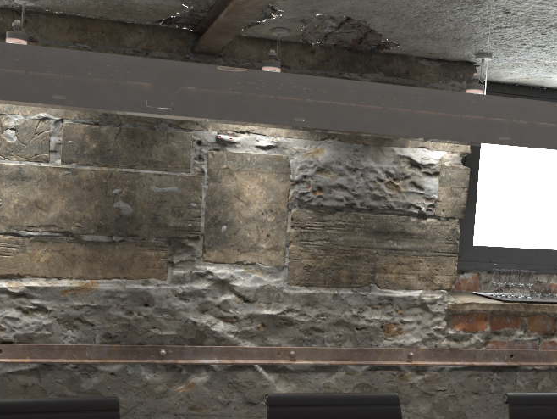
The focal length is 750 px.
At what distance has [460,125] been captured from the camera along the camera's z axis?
175 centimetres

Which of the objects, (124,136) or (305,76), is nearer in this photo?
(305,76)

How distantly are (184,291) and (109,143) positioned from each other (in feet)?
2.21

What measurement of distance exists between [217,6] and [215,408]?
64.4 inches

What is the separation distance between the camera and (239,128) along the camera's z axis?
3.17 m

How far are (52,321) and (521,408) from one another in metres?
1.82

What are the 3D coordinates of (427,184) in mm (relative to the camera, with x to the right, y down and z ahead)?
(670, -111, 3398)

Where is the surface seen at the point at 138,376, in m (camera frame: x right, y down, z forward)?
(-0.58, 0.69, 3.07)

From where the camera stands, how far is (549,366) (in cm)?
360

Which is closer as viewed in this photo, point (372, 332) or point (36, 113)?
point (36, 113)

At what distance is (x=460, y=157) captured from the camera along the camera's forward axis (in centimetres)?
346

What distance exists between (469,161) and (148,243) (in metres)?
1.75

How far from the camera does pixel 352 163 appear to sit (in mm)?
3296

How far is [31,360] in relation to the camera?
290 centimetres

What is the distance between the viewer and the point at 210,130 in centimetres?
314

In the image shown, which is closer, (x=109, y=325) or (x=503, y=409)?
(x=109, y=325)

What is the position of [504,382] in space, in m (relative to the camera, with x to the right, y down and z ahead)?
(1.07, 0.82, 3.54)

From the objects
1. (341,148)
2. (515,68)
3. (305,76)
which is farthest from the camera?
(515,68)

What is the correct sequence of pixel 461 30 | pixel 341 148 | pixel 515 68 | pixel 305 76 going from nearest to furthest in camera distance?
pixel 305 76
pixel 461 30
pixel 341 148
pixel 515 68

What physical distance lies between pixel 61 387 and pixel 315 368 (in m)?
1.08

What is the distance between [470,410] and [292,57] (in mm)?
1812

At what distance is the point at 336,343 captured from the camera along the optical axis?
3.30 meters

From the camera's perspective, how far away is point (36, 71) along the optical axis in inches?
58.8
